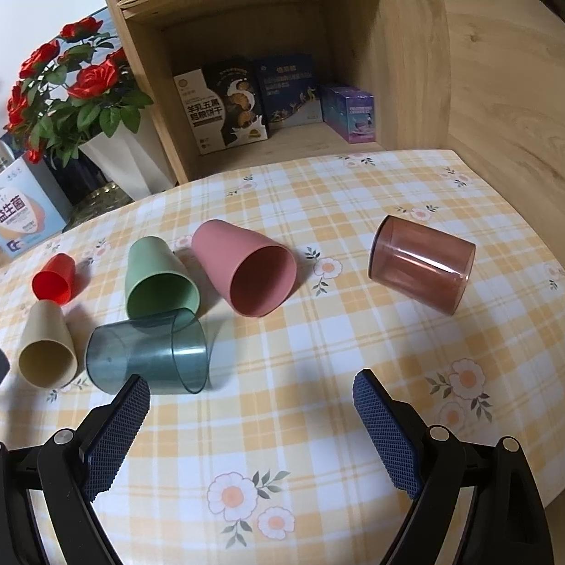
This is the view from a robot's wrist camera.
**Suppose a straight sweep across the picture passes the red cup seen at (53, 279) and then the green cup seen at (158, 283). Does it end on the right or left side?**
right

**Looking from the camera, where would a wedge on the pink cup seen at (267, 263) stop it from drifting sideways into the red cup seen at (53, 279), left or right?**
left

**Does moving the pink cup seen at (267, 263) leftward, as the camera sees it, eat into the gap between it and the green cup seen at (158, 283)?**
yes

